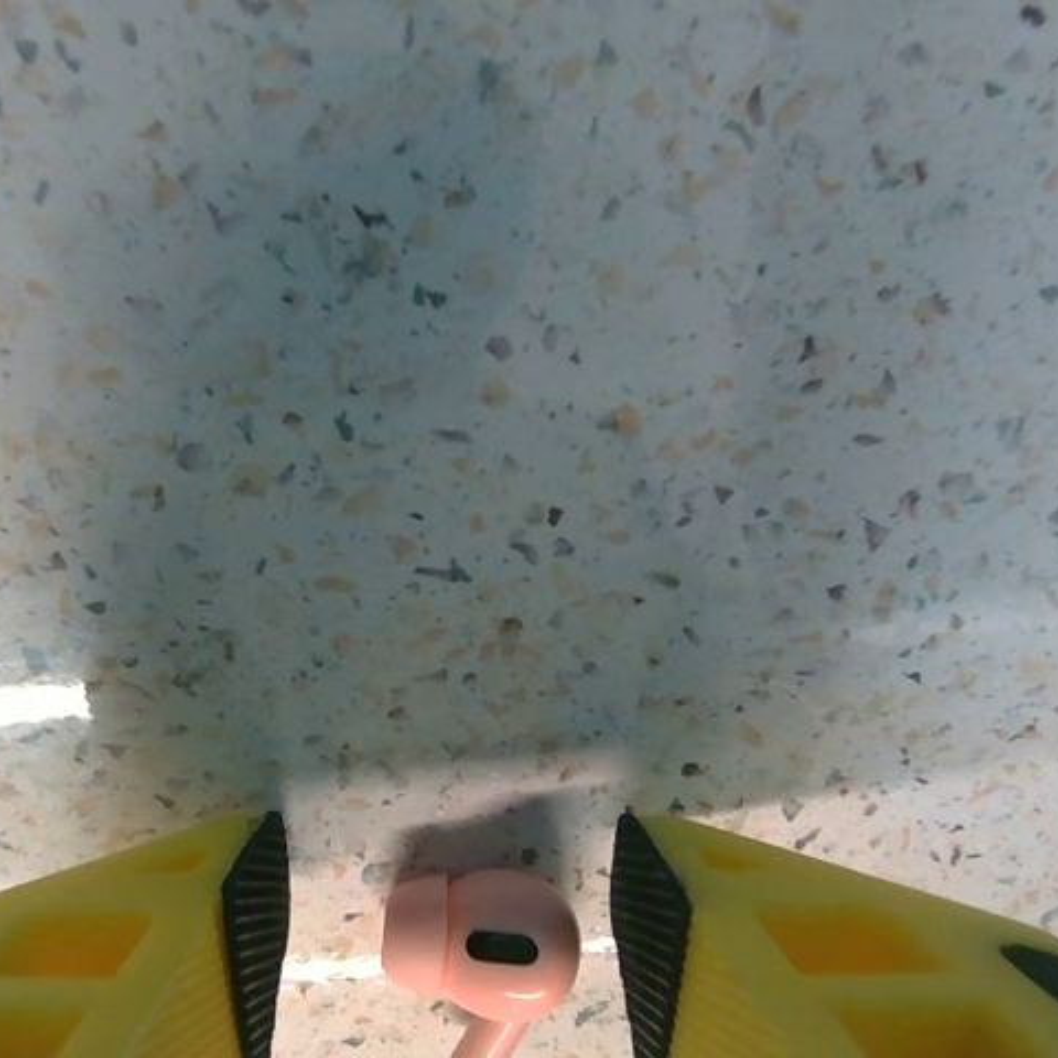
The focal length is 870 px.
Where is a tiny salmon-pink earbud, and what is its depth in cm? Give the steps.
Position in the image: (486, 942)
Endpoints: (382, 963), (578, 963)
Size in pixels = 578 − 382 = 196 px
Physical size ≈ 2.1 cm
Depth = focal length × physical size ÷ size in pixels = 870 × 2.1 ÷ 196 = 9.3 cm
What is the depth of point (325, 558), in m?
0.084
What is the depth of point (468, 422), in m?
0.081
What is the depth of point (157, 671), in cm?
8.7
